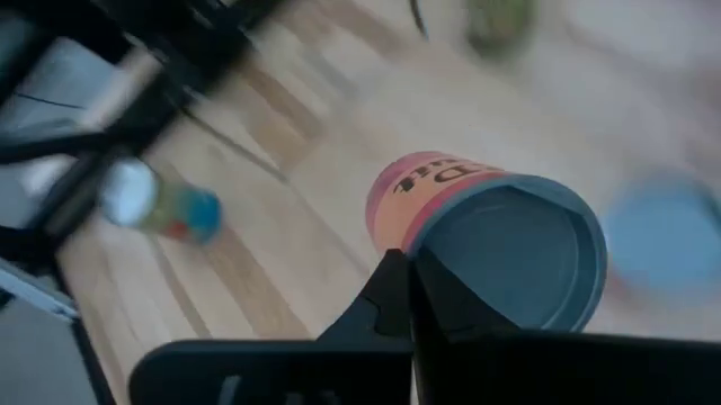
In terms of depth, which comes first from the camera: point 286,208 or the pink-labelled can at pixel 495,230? The pink-labelled can at pixel 495,230.
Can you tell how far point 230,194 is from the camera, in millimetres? Approximately 440 millimetres.
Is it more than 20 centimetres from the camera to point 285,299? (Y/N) Y.
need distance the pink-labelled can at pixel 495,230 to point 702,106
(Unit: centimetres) Approximately 30.6 centimetres.
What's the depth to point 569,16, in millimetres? Approximately 356 millimetres.
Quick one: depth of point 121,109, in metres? Approximately 0.540 metres.
